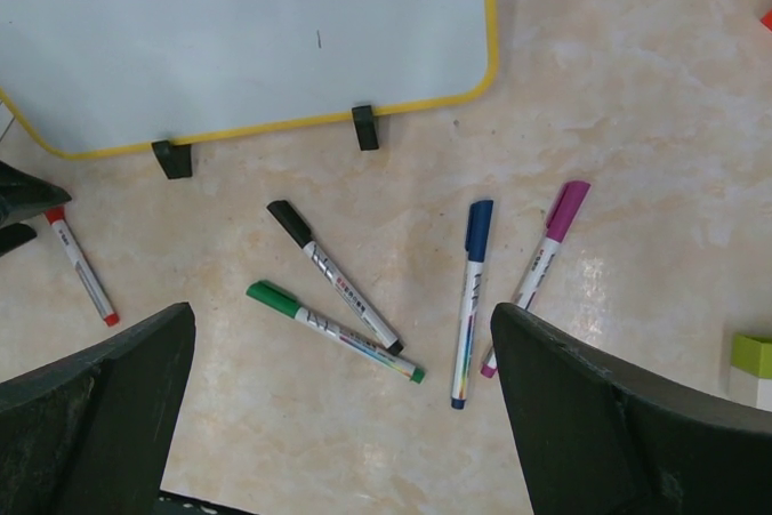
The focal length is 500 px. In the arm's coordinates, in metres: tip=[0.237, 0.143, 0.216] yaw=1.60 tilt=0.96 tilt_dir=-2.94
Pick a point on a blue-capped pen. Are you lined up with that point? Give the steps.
Blue-capped pen: pixel (479, 217)
Spot straight below the gripper: (420, 293)
Offset right in the picture ≈ 0.042 m
Offset up in the picture ≈ 0.051 m
Picture right, in the arm's axes = (cos(yaw), sin(yaw)) = (cos(1.60), sin(1.60)) = (-0.029, 1.000)
Picture up, in the arm's axes = (-sin(yaw), cos(yaw)) = (-1.000, -0.029)
Move = offset right × picture right + offset up × picture up = 0.042 × (-0.029, 1.000) + 0.051 × (-1.000, -0.029) = (-0.052, 0.041) m
Target = tip + move = (0.237, 0.143) + (-0.052, 0.041) = (0.185, 0.184) m
Length of the move = √((-0.052)² + 0.041²) = 0.066 m
Lined up (within 0.02 m)? 0.066 ≥ 0.02, so no
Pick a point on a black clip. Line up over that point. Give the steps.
Black clip: pixel (364, 120)
Spot straight below the gripper: (420, 293)
Offset right in the picture ≈ -0.031 m
Offset up in the picture ≈ 0.114 m
Picture right, in the arm's axes = (cos(yaw), sin(yaw)) = (cos(1.60), sin(1.60)) = (-0.029, 1.000)
Picture up, in the arm's axes = (-sin(yaw), cos(yaw)) = (-1.000, -0.029)
Move = offset right × picture right + offset up × picture up = -0.031 × (-0.029, 1.000) + 0.114 × (-1.000, -0.029) = (-0.113, -0.034) m
Target = tip + move = (0.237, 0.143) + (-0.113, -0.034) = (0.124, 0.109) m
Length of the move = √((-0.113)² + (-0.034)²) = 0.118 m
Lined up before moving (within 0.02 m)? 0.118 ≥ 0.02, so no
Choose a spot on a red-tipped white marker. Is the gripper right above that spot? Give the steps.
Red-tipped white marker: pixel (55, 215)
Spot straight below the gripper: (420, 293)
Offset right in the picture ≈ -0.304 m
Offset up in the picture ≈ 0.063 m
Picture right, in the arm's axes = (cos(yaw), sin(yaw)) = (cos(1.60), sin(1.60)) = (-0.029, 1.000)
Picture up, in the arm's axes = (-sin(yaw), cos(yaw)) = (-1.000, -0.029)
Move = offset right × picture right + offset up × picture up = -0.304 × (-0.029, 1.000) + 0.063 × (-1.000, -0.029) = (-0.054, -0.306) m
Target = tip + move = (0.237, 0.143) + (-0.054, -0.306) = (0.183, -0.163) m
Length of the move = √((-0.054)² + (-0.306)²) = 0.311 m
Lined up (within 0.02 m)? 0.311 ≥ 0.02, so no
